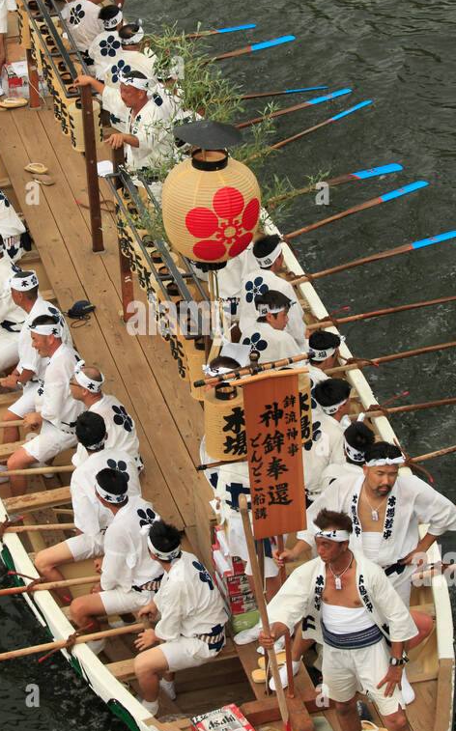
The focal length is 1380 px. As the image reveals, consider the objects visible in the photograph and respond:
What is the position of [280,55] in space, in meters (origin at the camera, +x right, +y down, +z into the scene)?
(0.87, -5.15, 22.92)

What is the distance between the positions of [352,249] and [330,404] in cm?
662

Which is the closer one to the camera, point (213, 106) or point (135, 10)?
point (213, 106)

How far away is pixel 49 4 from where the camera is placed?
57.7ft

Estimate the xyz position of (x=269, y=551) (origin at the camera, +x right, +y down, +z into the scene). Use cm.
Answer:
(36, 164, 1212)

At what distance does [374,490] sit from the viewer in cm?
1143

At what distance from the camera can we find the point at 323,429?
1300cm

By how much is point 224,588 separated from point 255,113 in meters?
11.0

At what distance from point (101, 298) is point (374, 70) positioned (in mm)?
8700

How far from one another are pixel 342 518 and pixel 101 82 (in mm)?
8307

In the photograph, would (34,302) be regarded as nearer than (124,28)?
Yes

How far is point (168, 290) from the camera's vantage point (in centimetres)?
1343

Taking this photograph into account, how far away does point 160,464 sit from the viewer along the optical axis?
1395cm

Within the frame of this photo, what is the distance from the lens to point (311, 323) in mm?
15669

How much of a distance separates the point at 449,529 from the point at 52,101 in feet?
27.5

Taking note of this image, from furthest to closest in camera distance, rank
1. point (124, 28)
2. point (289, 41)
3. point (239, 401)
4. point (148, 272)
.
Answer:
point (289, 41)
point (124, 28)
point (148, 272)
point (239, 401)

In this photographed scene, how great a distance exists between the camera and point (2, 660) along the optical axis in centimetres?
1402

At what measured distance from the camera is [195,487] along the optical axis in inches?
518

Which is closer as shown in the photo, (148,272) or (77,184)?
(148,272)

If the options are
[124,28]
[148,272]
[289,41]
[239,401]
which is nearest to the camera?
[239,401]

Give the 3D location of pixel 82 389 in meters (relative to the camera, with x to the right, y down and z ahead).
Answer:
(-1.41, 0.23, 13.29)

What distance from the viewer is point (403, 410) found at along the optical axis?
14.7 m

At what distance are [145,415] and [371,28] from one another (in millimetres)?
11472
